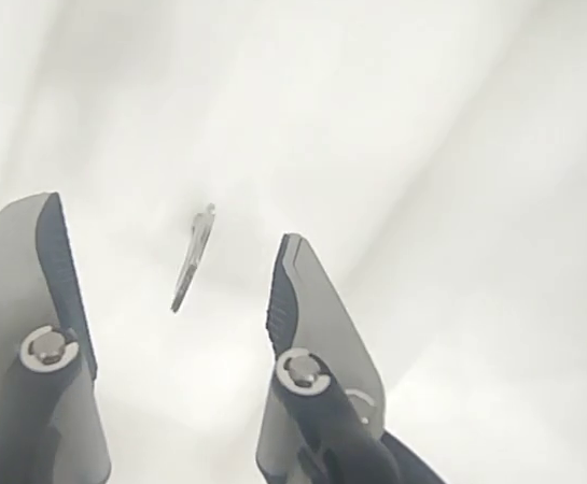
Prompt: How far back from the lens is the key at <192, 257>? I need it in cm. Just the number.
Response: 18.5

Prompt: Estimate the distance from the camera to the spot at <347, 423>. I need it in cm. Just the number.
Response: 8.7

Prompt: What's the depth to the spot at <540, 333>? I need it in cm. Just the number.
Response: 24.1

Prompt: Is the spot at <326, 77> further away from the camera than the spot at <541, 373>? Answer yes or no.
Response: No.

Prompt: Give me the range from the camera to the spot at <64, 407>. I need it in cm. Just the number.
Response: 7.9

